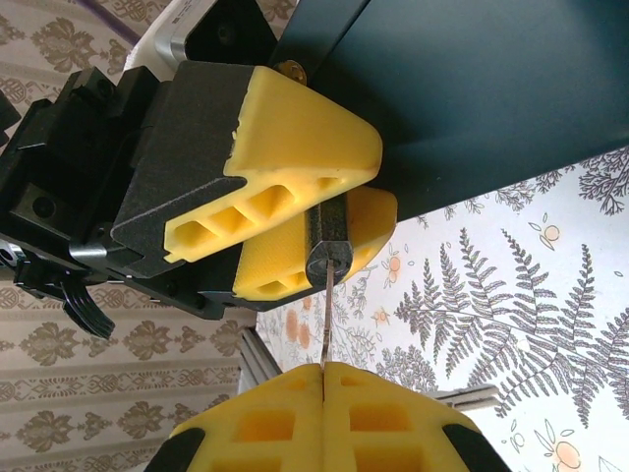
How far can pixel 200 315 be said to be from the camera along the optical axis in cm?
15.2

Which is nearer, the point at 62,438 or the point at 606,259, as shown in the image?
the point at 606,259

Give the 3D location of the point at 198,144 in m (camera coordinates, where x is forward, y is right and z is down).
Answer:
(0.095, -0.030, -0.023)

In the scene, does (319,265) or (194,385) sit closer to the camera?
(319,265)

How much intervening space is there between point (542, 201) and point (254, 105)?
16.0 centimetres

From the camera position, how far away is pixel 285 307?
1.637 ft

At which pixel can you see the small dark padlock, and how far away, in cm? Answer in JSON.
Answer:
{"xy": [328, 231], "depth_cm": 9.9}

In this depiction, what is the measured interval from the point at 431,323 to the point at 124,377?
55.9 centimetres

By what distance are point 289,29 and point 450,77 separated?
0.165 feet

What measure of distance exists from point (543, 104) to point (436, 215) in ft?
0.605

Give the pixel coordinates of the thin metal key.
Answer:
(329, 303)

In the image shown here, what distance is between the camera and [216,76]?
104 mm

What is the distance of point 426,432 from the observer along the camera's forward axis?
61 millimetres

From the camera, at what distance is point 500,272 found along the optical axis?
208mm

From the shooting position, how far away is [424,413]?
66mm

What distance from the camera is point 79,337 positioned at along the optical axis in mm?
580

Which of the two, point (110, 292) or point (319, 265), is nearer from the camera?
point (319, 265)

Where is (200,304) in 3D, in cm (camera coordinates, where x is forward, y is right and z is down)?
(14.7, -4.5, 2.6)

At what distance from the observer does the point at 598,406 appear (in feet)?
0.526
